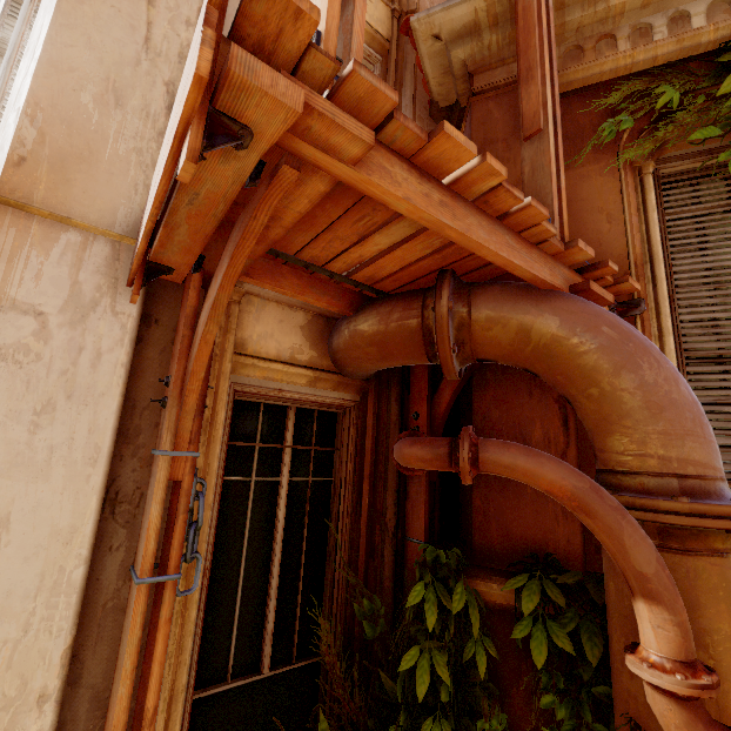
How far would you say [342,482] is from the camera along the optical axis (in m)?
3.28

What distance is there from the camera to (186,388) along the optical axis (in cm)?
192

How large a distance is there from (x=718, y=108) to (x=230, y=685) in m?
5.44

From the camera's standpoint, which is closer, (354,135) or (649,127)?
(354,135)

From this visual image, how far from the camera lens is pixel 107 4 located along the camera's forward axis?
223cm

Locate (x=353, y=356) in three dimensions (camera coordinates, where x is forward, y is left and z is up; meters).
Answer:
(2.74, 0.09, 0.06)

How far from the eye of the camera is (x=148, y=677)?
1748 millimetres

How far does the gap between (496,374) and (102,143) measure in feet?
9.35

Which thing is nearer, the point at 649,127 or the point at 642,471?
the point at 642,471

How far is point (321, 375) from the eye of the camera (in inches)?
122

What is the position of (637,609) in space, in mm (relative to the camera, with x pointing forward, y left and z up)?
(1377, -1000, -895)

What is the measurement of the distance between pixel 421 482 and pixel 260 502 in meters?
1.26

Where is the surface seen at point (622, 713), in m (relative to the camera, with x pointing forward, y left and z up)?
(1.64, -1.13, -1.53)

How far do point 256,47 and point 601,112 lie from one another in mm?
3306

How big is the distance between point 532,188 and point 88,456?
293 centimetres

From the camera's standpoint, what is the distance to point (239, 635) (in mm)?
2687

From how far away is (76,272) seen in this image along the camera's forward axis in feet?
6.42

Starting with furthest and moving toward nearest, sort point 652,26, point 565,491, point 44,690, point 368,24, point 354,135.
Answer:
point 368,24, point 652,26, point 44,690, point 565,491, point 354,135

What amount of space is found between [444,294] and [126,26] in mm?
2512

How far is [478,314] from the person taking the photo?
2.19 metres

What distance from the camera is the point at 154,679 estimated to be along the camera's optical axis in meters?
1.74

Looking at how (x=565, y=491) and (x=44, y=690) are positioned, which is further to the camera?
(x=44, y=690)

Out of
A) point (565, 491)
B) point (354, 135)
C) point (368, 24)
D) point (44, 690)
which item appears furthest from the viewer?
point (368, 24)
